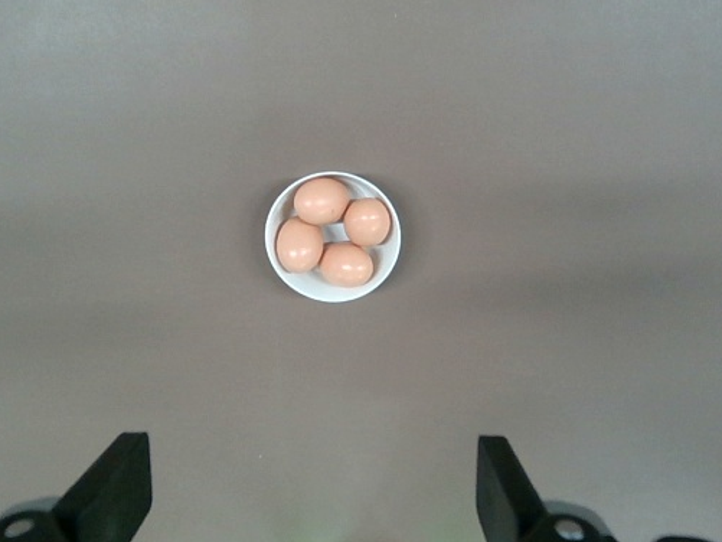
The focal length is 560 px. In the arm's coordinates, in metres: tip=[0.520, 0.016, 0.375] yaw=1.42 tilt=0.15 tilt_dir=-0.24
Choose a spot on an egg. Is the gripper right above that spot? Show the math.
Egg: pixel (320, 199)
Spot straight below the gripper: (343, 211)
Error right in the picture ≈ -0.019 m
Error up in the picture ≈ 0.013 m
Picture right, in the arm's axes = (cos(yaw), sin(yaw)) = (cos(1.42), sin(1.42)) = (0.150, 0.989)
Picture up, in the arm's axes = (-sin(yaw), cos(yaw)) = (-0.989, 0.150)
Move = error right * picture right + error up * picture up = -0.019 * (0.150, 0.989) + 0.013 * (-0.989, 0.150) = (-0.016, -0.017) m
New position = tip + move = (0.520, 0.016) + (-0.016, -0.017) = (0.504, -0.001) m
Length of the move = sqrt((-0.016)^2 + (-0.017)^2) = 0.023 m
Lined up (within 0.02 m)? 0.023 >= 0.02, so no
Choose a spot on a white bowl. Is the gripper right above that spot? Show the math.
White bowl: pixel (309, 284)
Spot straight below the gripper: (343, 211)
Error right in the picture ≈ -0.032 m
Error up in the picture ≈ -0.068 m
Picture right, in the arm's axes = (cos(yaw), sin(yaw)) = (cos(1.42), sin(1.42)) = (0.150, 0.989)
Picture up, in the arm's axes = (-sin(yaw), cos(yaw)) = (-0.989, 0.150)
Move = error right * picture right + error up * picture up = -0.032 * (0.150, 0.989) + (-0.068) * (-0.989, 0.150) = (0.062, -0.042) m
New position = tip + move = (0.520, 0.016) + (0.062, -0.042) = (0.582, -0.026) m
Length of the move = sqrt(0.062^2 + (-0.042)^2) = 0.075 m
Lined up (within 0.02 m)? 0.075 >= 0.02, so no
